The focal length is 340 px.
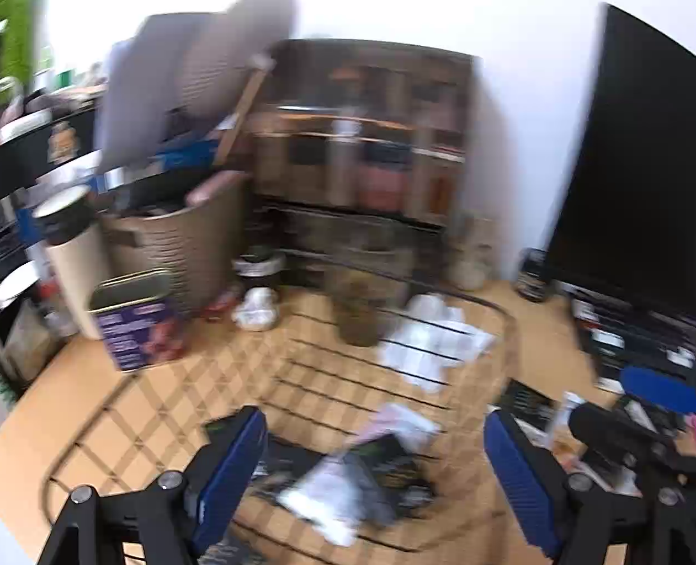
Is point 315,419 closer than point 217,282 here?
Yes

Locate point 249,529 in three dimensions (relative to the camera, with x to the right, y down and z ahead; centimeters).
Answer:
(-7.7, 17.7, 19.2)

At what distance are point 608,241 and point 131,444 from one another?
52.5cm

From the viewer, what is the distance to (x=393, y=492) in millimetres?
181

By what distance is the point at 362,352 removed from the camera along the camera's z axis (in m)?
0.353

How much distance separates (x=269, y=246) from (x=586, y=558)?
380 millimetres

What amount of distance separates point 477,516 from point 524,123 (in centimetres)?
47.2

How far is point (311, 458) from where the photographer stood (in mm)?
225

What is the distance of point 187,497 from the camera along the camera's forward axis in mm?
64

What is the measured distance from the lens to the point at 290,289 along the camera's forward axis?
1.439 ft

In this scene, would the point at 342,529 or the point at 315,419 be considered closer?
the point at 342,529

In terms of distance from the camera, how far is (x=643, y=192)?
0.807ft

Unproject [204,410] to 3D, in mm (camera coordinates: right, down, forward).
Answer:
(-136, 115, 279)

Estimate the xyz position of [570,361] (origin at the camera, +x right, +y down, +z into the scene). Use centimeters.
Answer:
(28.5, 9.6, 35.9)

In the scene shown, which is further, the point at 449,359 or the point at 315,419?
the point at 449,359

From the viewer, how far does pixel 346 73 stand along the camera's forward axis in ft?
1.086

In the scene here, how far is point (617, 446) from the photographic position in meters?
0.088

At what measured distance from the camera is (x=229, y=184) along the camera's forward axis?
0.358 m

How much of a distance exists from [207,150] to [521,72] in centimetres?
43.7

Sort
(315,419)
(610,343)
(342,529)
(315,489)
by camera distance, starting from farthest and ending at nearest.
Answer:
(610,343) > (315,419) > (315,489) > (342,529)

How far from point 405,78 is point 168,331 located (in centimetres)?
36.3

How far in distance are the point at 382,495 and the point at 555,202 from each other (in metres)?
0.459

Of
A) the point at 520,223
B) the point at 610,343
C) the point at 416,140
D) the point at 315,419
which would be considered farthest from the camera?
the point at 520,223
